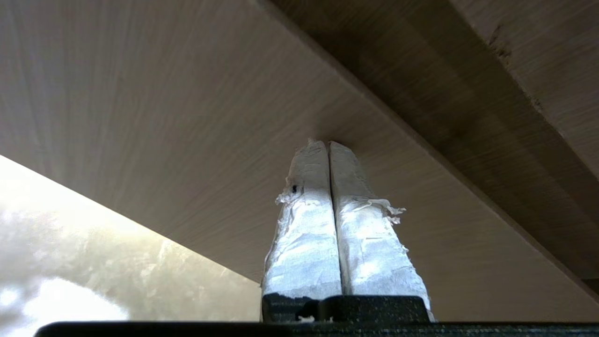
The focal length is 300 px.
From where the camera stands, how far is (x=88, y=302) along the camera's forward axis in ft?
1.16

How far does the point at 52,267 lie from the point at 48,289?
2.3 cm

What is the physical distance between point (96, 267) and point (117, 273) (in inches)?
0.97

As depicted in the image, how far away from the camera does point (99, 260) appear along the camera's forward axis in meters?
0.37

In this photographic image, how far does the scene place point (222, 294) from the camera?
452 millimetres

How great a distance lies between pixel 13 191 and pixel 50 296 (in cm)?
12.8

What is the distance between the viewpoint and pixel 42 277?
13.21 inches

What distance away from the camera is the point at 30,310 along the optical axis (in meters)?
0.32

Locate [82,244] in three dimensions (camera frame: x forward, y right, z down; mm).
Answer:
(366, -267, 94)

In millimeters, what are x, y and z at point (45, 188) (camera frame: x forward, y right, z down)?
(366, -312, 26)

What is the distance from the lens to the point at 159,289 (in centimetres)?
40.2

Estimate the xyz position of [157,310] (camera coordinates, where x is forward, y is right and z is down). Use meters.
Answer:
(0.393, -0.186, 0.187)

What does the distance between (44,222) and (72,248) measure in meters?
0.04

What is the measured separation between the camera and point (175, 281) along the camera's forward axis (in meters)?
0.42

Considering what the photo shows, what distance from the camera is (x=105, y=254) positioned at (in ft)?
1.24

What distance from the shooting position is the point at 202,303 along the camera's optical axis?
0.43 m
